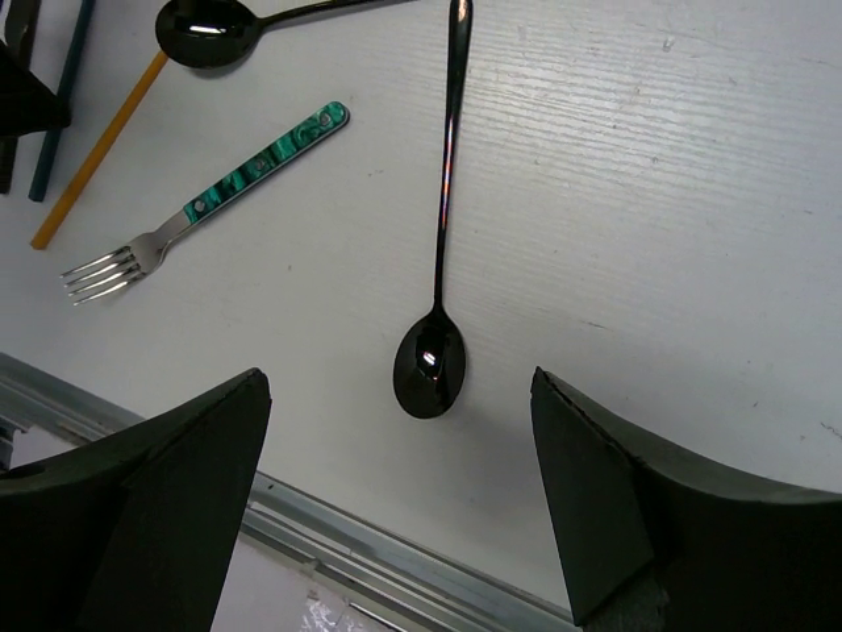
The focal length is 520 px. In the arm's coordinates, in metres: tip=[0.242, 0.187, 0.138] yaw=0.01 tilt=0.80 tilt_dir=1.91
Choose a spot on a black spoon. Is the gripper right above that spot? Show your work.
Black spoon: at (441, 237)
Going straight down, the gripper lands at: (486, 323)
Offset right in the picture ≈ -0.024 m
Offset up in the picture ≈ 0.043 m
Picture right, in the arm's axes = (cos(yaw), sin(yaw)) = (cos(0.01), sin(0.01)) = (1.000, 0.010)
Picture up, in the arm's axes = (-sin(yaw), cos(yaw)) = (-0.010, 1.000)
Move = offset right * picture right + offset up * picture up = -0.024 * (1.000, 0.010) + 0.043 * (-0.010, 1.000) = (-0.024, 0.043) m
Goal = tip + move = (0.242, 0.187) + (-0.024, 0.043) = (0.218, 0.230) m
Length of the move = sqrt((-0.024)^2 + 0.043^2) = 0.049 m
Lined up (within 0.02 m)? 0.049 >= 0.02, so no
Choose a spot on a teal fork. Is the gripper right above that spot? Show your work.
Teal fork: at (225, 184)
Going straight down, the gripper lands at: (486, 323)
Offset right in the picture ≈ -0.148 m
Offset up in the picture ≈ 0.073 m
Picture right, in the arm's axes = (cos(yaw), sin(yaw)) = (cos(0.01), sin(0.01)) = (1.000, 0.010)
Picture up, in the arm's axes = (-sin(yaw), cos(yaw)) = (-0.010, 1.000)
Move = offset right * picture right + offset up * picture up = -0.148 * (1.000, 0.010) + 0.073 * (-0.010, 1.000) = (-0.149, 0.072) m
Goal = tip + move = (0.242, 0.187) + (-0.149, 0.072) = (0.093, 0.259) m
Length of the move = sqrt((-0.149)^2 + 0.072^2) = 0.165 m
Lined up (within 0.02 m)? 0.165 >= 0.02, so no
